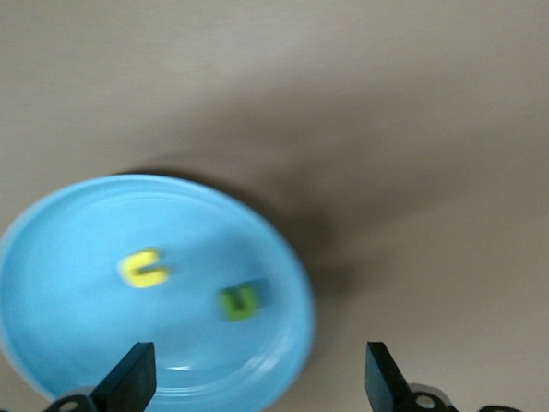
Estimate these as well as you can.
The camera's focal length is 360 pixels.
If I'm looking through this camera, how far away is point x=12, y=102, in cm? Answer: It's roughly 20.4 centimetres from the lens.
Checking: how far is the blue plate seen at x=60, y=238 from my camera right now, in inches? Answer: Roughly 8.7 inches from the viewpoint.
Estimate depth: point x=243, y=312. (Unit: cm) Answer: Looks like 23.8 centimetres.
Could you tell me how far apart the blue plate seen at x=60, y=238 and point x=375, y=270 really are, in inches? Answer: ~8.0 inches
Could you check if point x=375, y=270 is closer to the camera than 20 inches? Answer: yes
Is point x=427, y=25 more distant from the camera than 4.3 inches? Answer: yes
